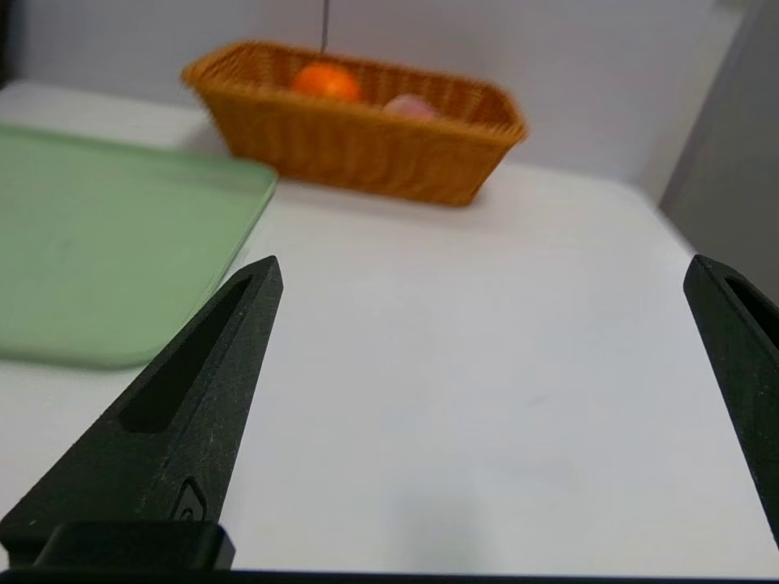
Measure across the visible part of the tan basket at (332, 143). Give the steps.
True size ~ 25.0 cm
Edges: (201, 97), (507, 151)
Apparent size = sqrt((507 - 201)**2 + (151 - 97)**2) = 311 px
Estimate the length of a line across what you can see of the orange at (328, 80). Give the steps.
True size ~ 5.9 cm
Edges: (296, 75), (358, 86)
Apparent size = sqrt((358 - 296)**2 + (86 - 75)**2) = 63 px
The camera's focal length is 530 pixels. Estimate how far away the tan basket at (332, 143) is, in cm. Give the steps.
Distance from the camera = focal length * true size / apparent size = 530 * 25.0 / 311 = 42.6 cm
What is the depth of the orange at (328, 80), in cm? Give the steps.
Distance from the camera = focal length * true size / apparent size = 530 * 5.9 / 63 = 49.6 cm
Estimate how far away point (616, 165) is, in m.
0.652
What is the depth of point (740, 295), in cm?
10.4
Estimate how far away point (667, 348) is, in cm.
36.6
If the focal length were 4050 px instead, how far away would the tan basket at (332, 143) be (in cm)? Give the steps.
Distance from the camera = focal length * true size / apparent size = 4050 * 25.0 / 311 = 325.6 cm
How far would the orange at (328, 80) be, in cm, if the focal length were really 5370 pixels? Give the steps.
Distance from the camera = focal length * true size / apparent size = 5370 * 5.9 / 63 = 502.9 cm
